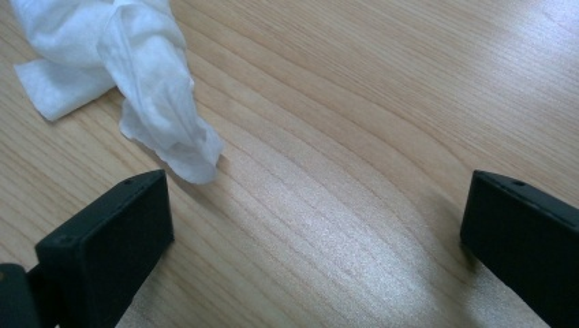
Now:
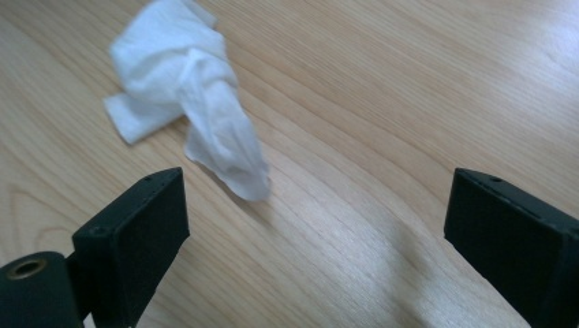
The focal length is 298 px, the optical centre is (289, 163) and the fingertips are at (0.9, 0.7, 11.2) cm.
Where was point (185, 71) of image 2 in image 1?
[107, 20]
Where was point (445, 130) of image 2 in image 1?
[435, 97]
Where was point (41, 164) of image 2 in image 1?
out of view
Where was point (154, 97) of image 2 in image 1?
[72, 57]
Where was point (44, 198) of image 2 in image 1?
out of view
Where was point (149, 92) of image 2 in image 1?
[63, 49]
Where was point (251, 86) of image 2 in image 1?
[206, 51]
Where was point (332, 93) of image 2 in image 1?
[302, 58]
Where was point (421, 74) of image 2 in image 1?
[404, 35]
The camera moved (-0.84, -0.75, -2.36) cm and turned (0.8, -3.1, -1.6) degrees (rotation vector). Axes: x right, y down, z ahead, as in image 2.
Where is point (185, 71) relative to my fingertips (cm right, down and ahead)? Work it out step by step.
In image 1: (107, 20)
Lens distortion: small
Without the rotation = (107, 20) rotated by (-0.8, 3.1, 1.6) degrees = (133, 25)
Parallax in x = 133 - 185 = -52 px
Pixels from centre = 133 - 289 = -156 px
Depth = (focal length * move right - pixels from centre * move ahead) / parallax = (298 * (-0.84) - (-156) * (-2.36)) / (-52) = (-250.32 - 368.16) / (-52) = -618.48 / (-52) = 11.9 cm
Right of the camera = (x - centre x) * depth / focal length = (185 - 289) * 11.9 / 298 = -4.2 cm
Down from the camera = (y - centre y) * depth / focal length = (71 - 163) * 11.9 / 298 = -3.7 cm
Offset = (right, down, depth) - fingertips = (-4.2, -3.7, 11.9) - (0.9, 0.7, 11.2) = (-5.1, -4.4, 0.7) cm
Between the fingers? no
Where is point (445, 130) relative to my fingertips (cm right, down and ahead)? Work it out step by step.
In image 1: (435, 97)
Lens distortion: small
Without the rotation = (435, 97) rotated by (-0.8, 3.1, 1.6) degrees = (457, 104)
Parallax in y = 104 - 130 = -26 px
Pixels from centre = 104 - 163 = -59 px
Depth = (focal length * move down - pixels from centre * move ahead) / parallax = (298 * (-0.75) - (-59) * (-2.36)) / (-26) = (-223.5 - 139.24) / (-26) = -362.74 / (-26) = 14.0 cm
Right of the camera = (x - centre x) * depth / focal length = (445 - 289) * 14.0 / 298 = 7.3 cm
Down from the camera = (y - centre y) * depth / focal length = (130 - 163) * 14.0 / 298 = -1.6 cm
Offset = (right, down, depth) - fingertips = (7.3, -1.6, 14.0) - (0.9, 0.7, 11.2) = (6.4, -2.3, 2.8) cm
Between the fingers? no
